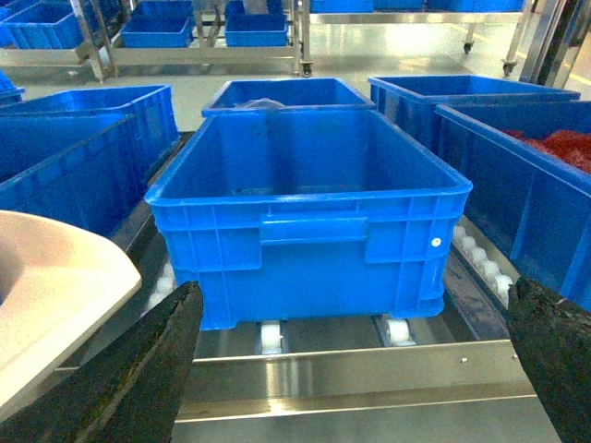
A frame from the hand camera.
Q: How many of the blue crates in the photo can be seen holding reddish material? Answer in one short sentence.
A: One blue crate can be seen holding reddish material.
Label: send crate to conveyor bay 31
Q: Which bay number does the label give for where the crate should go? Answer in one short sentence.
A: The crate should go to bay 31.
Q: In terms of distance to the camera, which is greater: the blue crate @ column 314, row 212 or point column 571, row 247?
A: Point column 571, row 247 is the farther one.
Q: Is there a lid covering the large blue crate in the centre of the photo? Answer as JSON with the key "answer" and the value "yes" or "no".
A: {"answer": "no"}
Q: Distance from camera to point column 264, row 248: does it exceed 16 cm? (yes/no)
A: Yes.
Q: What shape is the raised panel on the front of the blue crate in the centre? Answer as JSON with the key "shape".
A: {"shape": "rectangle"}
